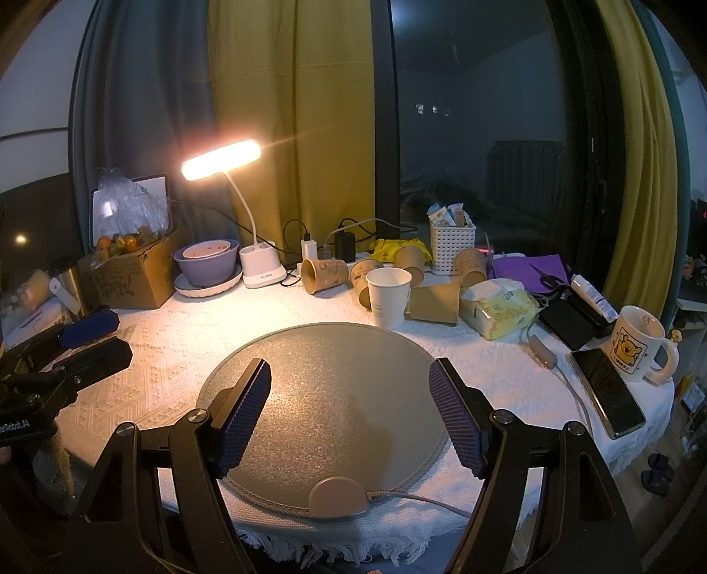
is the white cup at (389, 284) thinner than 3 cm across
No.

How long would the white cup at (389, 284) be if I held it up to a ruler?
About 9.9 cm.

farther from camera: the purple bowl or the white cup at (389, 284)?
The purple bowl.

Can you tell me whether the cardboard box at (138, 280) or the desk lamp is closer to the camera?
The cardboard box.

